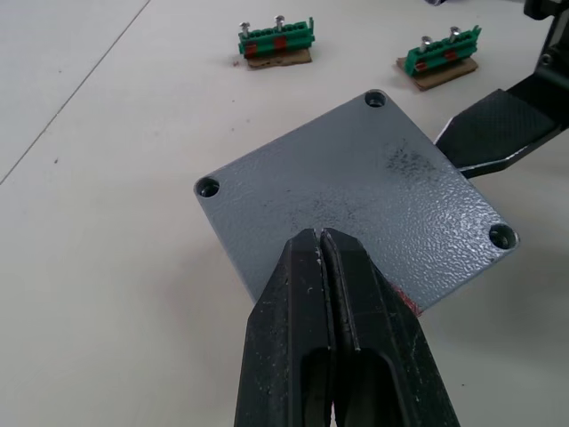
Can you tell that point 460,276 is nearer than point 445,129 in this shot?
Yes

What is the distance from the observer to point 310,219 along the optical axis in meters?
0.113

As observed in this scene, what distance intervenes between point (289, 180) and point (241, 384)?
76mm

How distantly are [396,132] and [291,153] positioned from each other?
38 millimetres

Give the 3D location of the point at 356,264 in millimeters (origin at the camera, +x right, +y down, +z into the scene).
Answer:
(15, 11, 75)

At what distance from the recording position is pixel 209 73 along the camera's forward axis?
0.742 feet

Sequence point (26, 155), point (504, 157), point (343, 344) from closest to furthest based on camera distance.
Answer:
point (343, 344) → point (504, 157) → point (26, 155)

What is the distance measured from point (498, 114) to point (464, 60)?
103 millimetres

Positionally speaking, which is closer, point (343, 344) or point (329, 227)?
point (343, 344)

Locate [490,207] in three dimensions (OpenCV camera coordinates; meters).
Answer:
(0.065, -0.002, 0.109)

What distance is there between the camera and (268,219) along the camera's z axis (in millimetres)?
114

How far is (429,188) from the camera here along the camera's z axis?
0.373 ft

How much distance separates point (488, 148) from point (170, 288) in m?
0.143

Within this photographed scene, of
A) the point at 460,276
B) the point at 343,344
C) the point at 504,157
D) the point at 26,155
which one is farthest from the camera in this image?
the point at 26,155

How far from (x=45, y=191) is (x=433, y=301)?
196 mm

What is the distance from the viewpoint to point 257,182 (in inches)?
4.74

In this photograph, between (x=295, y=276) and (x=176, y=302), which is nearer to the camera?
(x=295, y=276)

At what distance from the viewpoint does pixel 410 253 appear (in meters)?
0.105

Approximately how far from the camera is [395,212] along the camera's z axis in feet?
0.365

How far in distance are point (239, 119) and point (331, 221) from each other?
118mm

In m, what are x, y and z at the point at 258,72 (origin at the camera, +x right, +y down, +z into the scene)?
(-0.017, -0.090, 0.224)

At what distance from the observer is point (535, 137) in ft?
0.424

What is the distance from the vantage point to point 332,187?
0.385 feet
